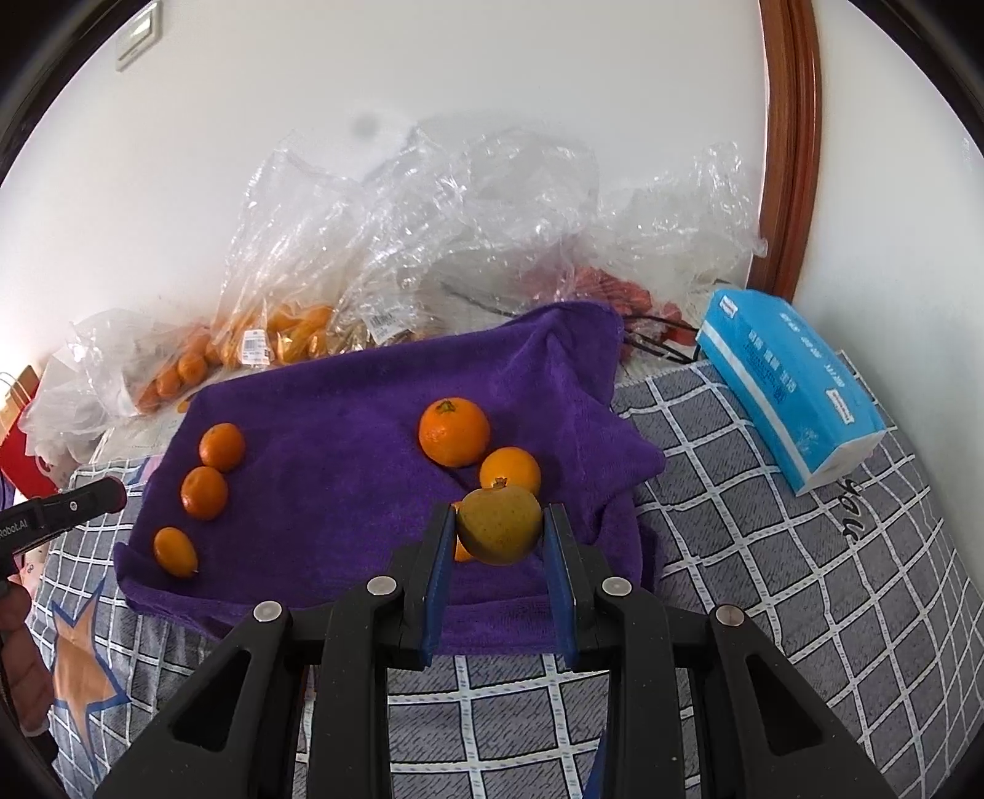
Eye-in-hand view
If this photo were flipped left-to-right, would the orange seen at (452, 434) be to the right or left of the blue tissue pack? right
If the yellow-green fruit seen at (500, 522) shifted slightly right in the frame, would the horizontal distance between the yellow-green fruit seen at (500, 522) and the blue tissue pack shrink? yes
